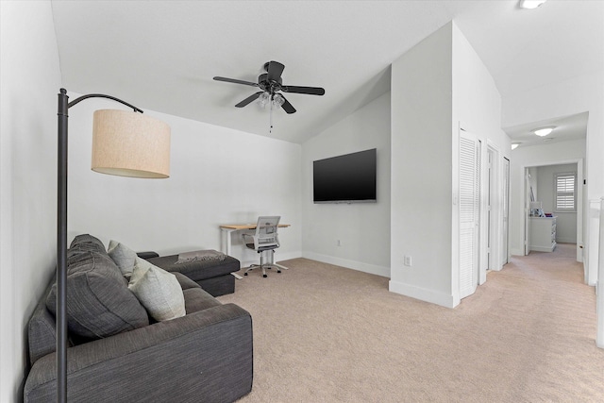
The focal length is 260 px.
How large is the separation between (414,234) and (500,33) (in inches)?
99.4

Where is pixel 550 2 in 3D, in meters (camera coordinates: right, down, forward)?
(2.51, -2.01, 2.67)

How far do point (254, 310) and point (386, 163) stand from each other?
2924 millimetres

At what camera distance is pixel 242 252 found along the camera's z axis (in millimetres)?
4773

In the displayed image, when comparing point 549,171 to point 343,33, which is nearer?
point 343,33

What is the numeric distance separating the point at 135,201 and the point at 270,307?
7.97 ft

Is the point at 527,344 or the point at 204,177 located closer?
the point at 527,344

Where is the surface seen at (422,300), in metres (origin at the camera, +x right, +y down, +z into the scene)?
(1.41, 1.16, 3.09)

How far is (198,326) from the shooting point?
1.36m

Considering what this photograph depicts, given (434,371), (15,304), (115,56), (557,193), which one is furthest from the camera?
(557,193)

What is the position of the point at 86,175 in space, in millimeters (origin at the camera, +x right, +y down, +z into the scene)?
(-2744, -336, 3367)

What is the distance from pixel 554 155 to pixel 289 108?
6002mm

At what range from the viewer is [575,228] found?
7.35 m

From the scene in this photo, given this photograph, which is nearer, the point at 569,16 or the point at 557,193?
the point at 569,16

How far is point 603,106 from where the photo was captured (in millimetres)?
3559

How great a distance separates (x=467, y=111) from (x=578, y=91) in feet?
6.66

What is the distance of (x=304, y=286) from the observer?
369 cm

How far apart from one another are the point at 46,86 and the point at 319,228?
4.33m

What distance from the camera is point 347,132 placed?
484 centimetres

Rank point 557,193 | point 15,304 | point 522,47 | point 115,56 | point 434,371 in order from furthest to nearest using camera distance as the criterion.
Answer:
1. point 557,193
2. point 522,47
3. point 115,56
4. point 434,371
5. point 15,304

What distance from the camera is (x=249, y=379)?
154cm

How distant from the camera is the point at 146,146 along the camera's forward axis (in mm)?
1011

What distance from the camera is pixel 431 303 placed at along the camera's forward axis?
3.00 m
